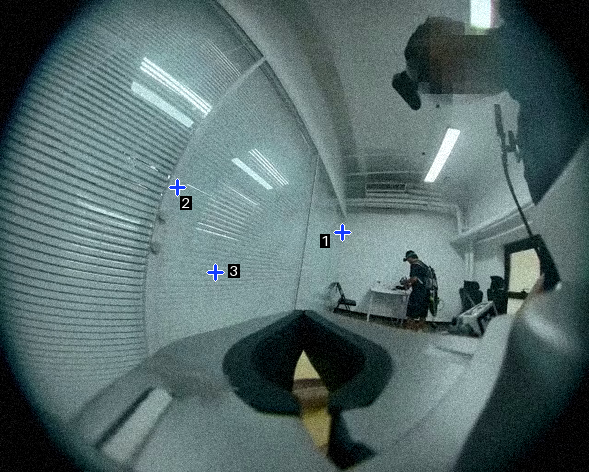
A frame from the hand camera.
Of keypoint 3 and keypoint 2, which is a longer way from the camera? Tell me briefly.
Keypoint 3 is further.

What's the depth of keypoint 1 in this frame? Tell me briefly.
I'd say 3.20 m.

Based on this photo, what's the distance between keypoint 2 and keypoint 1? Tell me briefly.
~3.16 m

